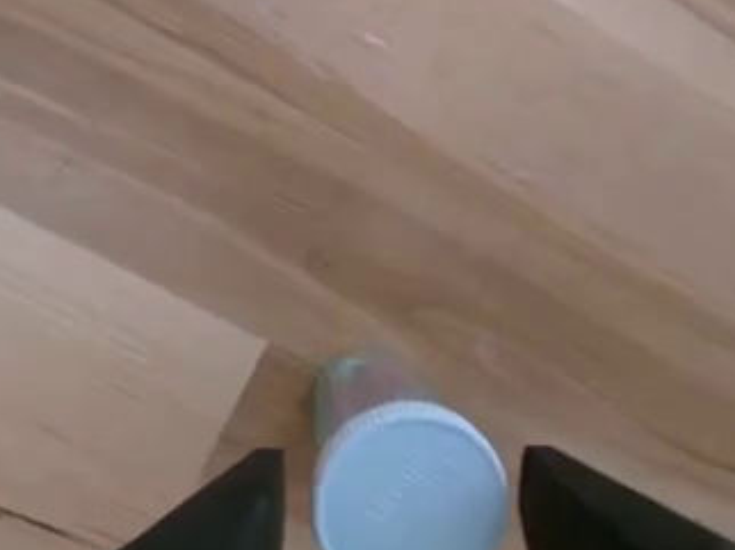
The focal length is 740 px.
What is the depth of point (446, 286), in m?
0.153
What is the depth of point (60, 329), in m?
0.149
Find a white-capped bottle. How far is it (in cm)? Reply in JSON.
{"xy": [407, 494], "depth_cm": 9.4}
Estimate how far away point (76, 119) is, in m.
0.143
